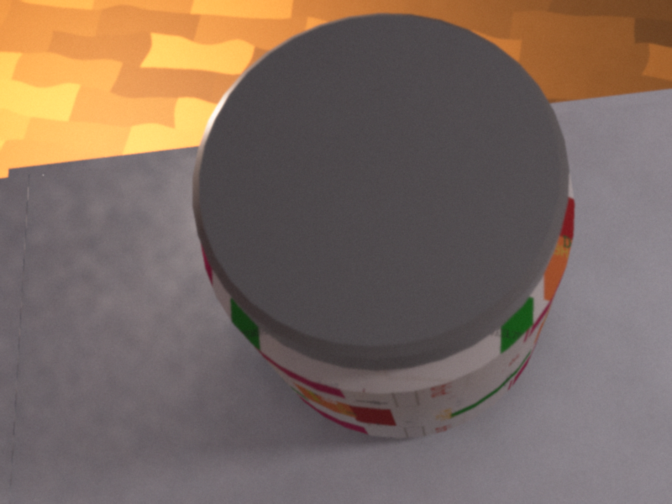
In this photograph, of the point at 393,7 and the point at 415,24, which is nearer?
the point at 415,24

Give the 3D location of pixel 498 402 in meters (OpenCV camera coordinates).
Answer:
(0.047, 0.044, 0.253)

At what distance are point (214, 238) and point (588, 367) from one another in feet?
0.424

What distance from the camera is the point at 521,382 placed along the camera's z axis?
0.835 ft

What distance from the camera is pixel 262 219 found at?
0.178 m

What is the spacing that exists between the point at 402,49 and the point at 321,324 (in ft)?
0.206

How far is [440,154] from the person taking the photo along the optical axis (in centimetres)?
17.8

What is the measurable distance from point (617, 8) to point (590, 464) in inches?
26.12

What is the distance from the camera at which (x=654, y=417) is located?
247 millimetres

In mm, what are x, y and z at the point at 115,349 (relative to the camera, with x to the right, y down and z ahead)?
(-69, 31, 273)

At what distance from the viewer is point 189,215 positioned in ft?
0.938

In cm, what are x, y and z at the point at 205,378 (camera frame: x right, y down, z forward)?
(-4.0, 3.9, 26.7)

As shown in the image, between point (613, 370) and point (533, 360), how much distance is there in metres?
0.023

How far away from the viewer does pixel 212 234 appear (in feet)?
0.585

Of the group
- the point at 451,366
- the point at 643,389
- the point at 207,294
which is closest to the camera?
the point at 451,366

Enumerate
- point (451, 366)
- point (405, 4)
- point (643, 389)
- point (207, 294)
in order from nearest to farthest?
point (451, 366) < point (643, 389) < point (207, 294) < point (405, 4)

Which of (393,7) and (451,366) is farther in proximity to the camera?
(393,7)

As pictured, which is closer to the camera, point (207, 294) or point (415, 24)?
point (415, 24)

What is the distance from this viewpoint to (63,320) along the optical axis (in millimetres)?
279

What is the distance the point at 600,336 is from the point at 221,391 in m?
0.114

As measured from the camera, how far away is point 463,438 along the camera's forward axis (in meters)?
0.251

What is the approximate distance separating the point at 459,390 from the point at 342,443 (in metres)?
0.069

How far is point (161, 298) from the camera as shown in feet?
0.910
